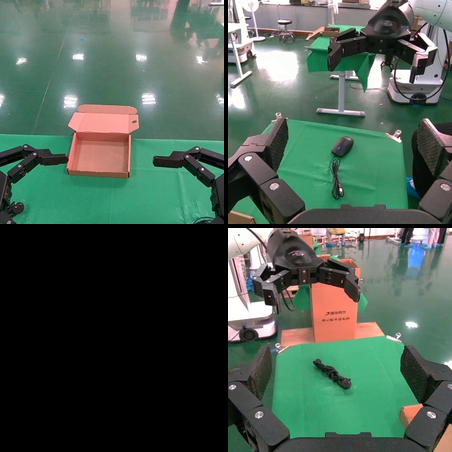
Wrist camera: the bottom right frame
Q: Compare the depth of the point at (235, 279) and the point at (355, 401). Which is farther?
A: the point at (235, 279)
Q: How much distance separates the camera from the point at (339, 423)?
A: 628 mm
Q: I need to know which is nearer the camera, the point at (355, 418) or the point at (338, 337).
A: the point at (355, 418)
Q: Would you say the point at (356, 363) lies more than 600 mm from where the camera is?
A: yes
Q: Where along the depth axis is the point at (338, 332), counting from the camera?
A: 1564 mm
